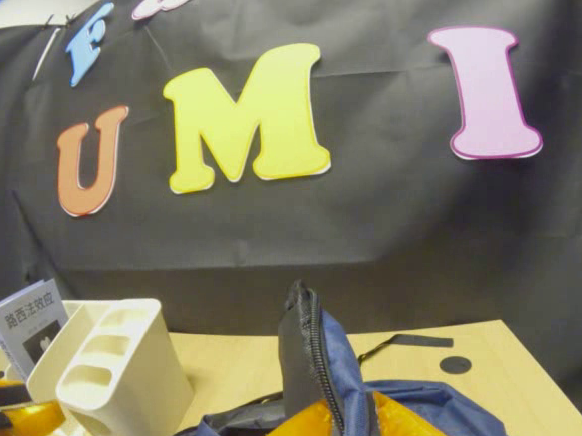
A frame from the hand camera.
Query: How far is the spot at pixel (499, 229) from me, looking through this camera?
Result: 49.1cm
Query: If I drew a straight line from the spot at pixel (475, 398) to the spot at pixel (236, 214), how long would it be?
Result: 55.1cm
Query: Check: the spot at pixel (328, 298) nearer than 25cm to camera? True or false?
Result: false
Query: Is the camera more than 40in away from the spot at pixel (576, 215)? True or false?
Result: false
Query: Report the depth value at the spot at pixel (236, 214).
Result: 63.6cm
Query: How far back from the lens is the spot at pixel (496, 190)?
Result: 47.6cm
